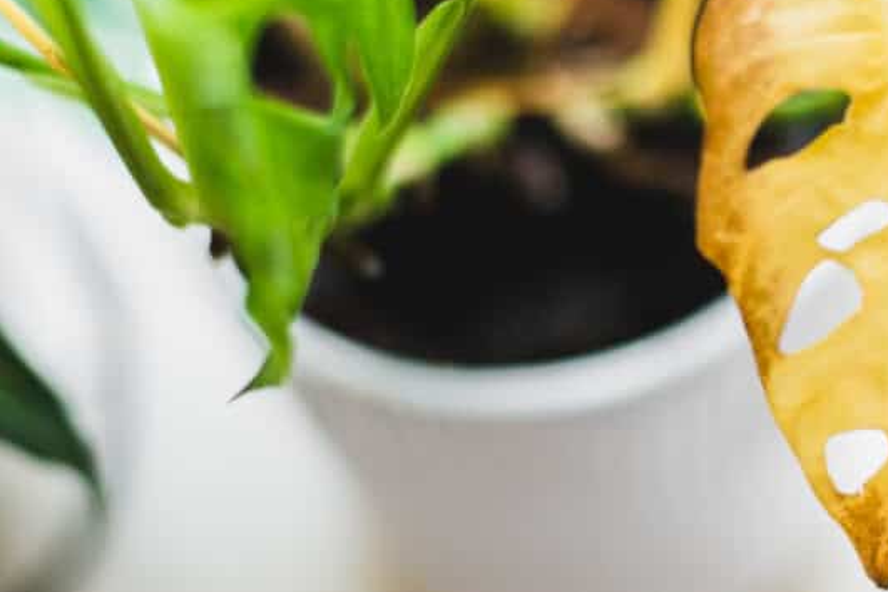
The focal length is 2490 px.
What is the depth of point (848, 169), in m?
0.482
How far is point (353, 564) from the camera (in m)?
0.872
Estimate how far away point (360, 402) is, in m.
0.634
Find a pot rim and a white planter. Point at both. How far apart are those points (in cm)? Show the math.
Pot rim: at (515, 382), depth ≈ 63.6 cm
White planter: at (577, 485), depth ≈ 67.7 cm
Difference in the image plane ≈ 3.2 cm
Depth difference = 67.7 − 63.6 = 4.1 cm
Straight-line distance = √(difference in the image plane² + depth difference²) = √(3.2² + 4.1²) = 5.2 cm
